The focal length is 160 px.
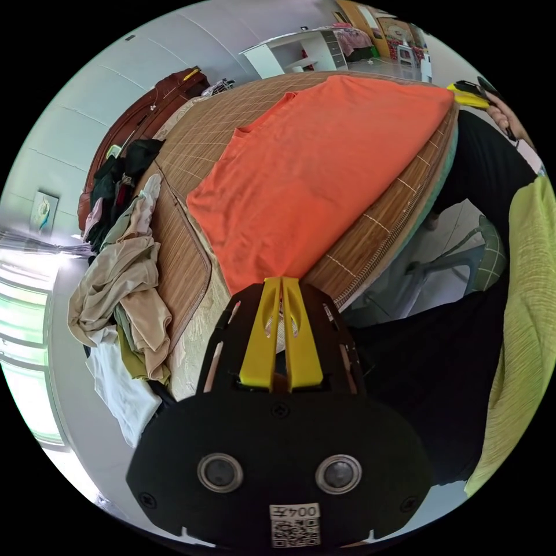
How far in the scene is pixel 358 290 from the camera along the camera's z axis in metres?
0.194

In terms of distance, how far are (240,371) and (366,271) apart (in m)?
0.185

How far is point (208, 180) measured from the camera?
1.306 feet

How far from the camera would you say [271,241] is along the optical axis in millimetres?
240

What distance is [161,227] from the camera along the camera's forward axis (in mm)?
519

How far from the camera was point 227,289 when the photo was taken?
0.271 metres

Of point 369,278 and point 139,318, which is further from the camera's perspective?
point 139,318

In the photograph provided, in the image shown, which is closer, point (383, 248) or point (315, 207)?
point (383, 248)

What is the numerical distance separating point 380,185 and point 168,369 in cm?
61.8

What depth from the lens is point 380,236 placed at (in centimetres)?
18.1

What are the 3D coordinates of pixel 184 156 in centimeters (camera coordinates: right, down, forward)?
(-48.3, -64.5, 60.1)

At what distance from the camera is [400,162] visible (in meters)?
0.162

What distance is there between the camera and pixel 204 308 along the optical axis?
11.86 inches

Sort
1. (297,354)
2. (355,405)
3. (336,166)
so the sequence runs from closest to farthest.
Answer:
(355,405)
(297,354)
(336,166)

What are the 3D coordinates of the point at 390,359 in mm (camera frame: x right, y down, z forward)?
(140, 95, 164)

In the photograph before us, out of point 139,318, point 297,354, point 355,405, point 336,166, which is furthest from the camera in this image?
point 139,318

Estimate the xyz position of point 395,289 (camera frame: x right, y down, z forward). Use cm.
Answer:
(61.5, 3.5, 74.0)

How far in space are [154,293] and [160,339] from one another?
0.555 ft

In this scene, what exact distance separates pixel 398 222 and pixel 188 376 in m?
0.448

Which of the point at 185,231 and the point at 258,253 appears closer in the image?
the point at 258,253

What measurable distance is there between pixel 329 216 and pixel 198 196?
38.8 centimetres

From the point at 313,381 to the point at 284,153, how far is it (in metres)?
0.391

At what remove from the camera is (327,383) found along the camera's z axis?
60 mm
